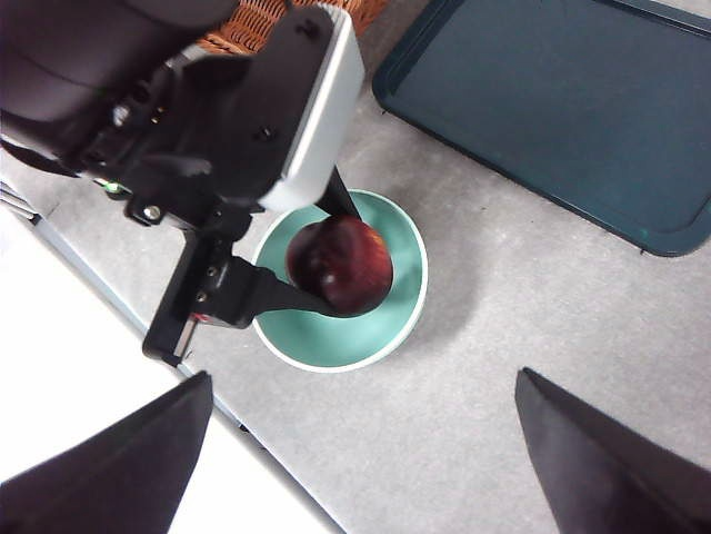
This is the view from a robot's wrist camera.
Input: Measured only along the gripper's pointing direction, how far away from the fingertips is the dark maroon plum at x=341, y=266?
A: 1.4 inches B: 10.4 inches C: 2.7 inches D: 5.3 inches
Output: D
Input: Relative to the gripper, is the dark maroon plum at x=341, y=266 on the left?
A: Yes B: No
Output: A
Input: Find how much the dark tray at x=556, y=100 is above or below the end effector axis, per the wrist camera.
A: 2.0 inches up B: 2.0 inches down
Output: A
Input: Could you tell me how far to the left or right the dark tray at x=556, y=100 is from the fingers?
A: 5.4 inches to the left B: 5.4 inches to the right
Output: B
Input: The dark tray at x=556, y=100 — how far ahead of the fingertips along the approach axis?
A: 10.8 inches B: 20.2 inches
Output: A
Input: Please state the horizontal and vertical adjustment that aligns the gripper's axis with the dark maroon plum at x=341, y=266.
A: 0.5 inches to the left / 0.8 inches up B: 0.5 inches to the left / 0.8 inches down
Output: B
